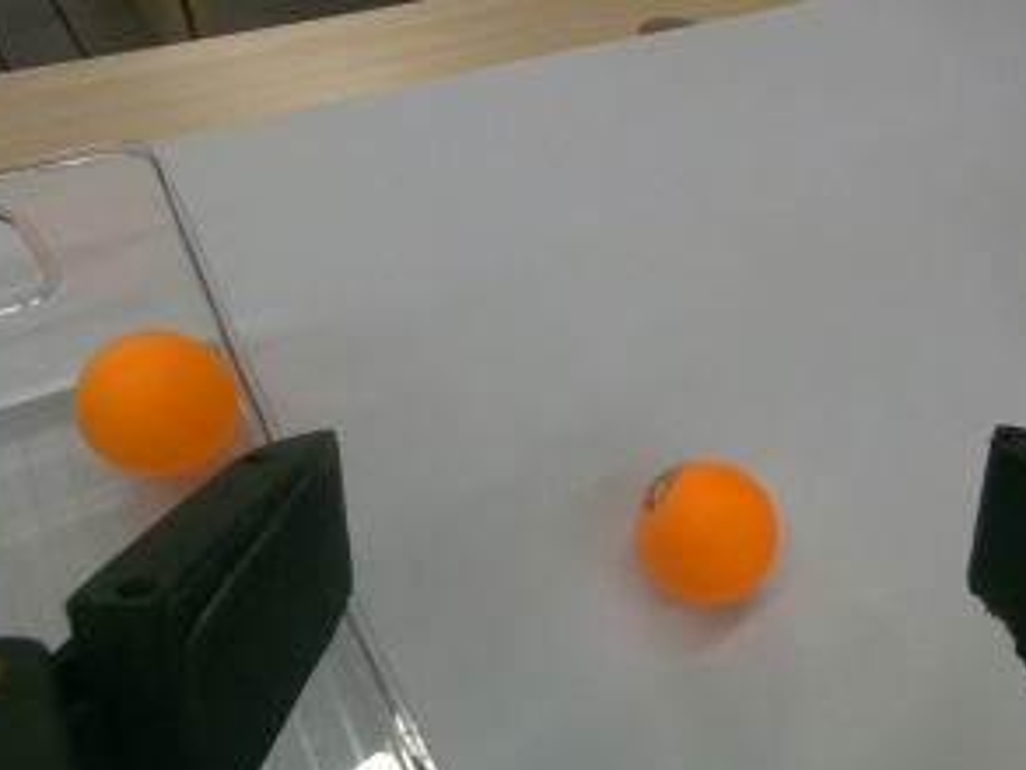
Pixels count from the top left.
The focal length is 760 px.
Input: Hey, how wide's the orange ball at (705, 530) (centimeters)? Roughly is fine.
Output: Approximately 4 cm
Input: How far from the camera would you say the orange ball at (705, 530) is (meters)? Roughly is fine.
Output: Approximately 0.20 m
